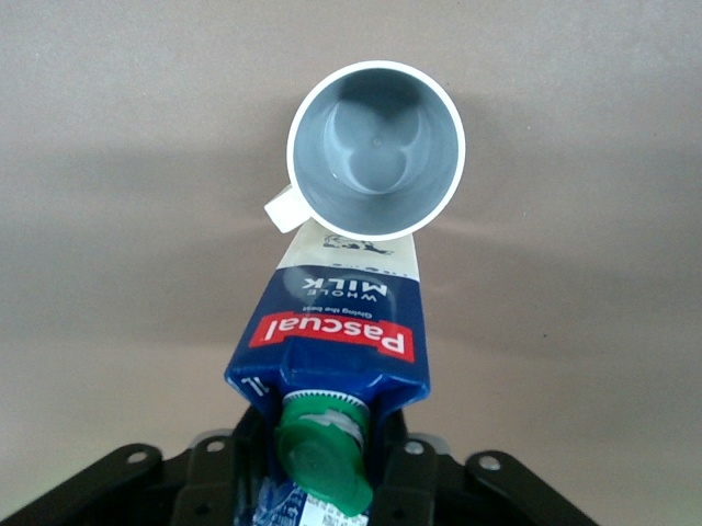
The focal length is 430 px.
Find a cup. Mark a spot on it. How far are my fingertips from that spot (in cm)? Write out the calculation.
Where the fingertips would meet: at (327, 428), depth: about 16.4 cm
Cup: at (376, 139), depth: about 28.0 cm
Ahead = object depth - fingertip depth = 28.0 - 16.4 = 11.6 cm
Right of the fingertips: about 2.5 cm
Down from the fingertips: about -14.7 cm
Straight-line distance = sqrt(ahead^2 + right^2 + down^2) = sqrt(11.6^2 + 2.5^2 + (-14.7)^2) = 18.9 cm
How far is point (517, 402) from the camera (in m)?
0.351
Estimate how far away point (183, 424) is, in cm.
38.5
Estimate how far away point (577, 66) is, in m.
0.260
